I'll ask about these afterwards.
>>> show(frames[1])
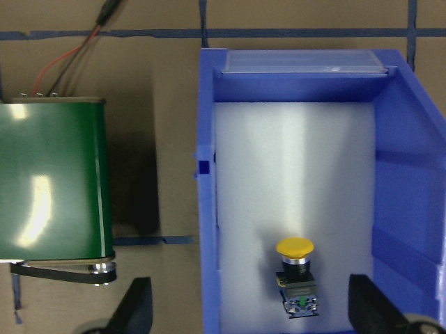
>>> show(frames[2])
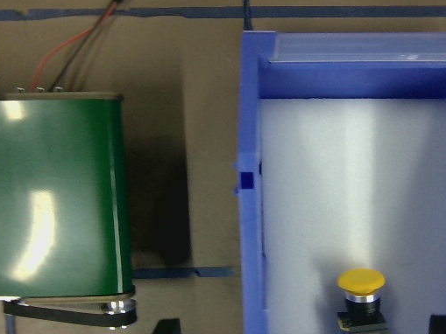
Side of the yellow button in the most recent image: right.
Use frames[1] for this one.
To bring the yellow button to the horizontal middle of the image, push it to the left.
